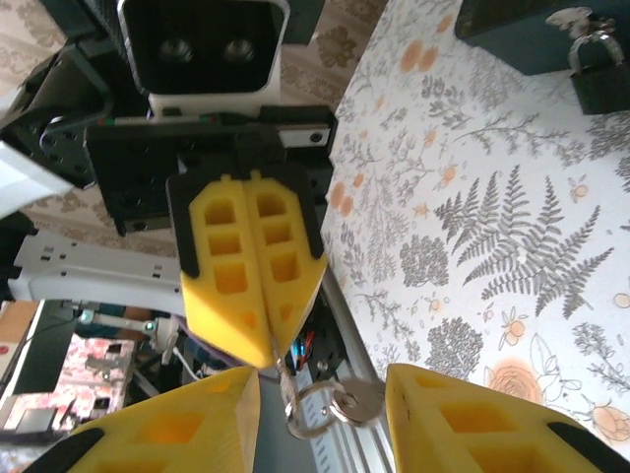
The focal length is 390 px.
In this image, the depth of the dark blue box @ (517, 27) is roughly 23.6 cm.
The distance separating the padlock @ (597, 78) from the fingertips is 24.8 cm.
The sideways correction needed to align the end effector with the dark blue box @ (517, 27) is 12.4 cm right.
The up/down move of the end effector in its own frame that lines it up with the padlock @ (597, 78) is 6.1 cm up.
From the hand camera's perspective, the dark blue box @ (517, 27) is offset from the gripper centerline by 8.9 cm up.
